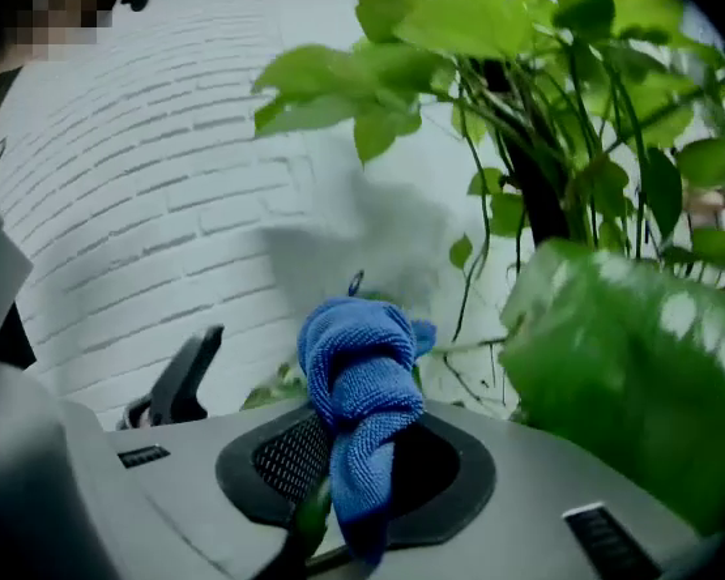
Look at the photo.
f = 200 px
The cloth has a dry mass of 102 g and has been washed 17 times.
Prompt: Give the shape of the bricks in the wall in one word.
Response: Rectangular

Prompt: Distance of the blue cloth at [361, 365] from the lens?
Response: approximately 8.0 centimetres

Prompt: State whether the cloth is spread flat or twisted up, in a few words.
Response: Twisted up

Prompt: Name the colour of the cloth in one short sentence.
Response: The cloth is blue.

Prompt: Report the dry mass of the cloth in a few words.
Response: 102 g

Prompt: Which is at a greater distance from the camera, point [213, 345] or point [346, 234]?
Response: point [346, 234]

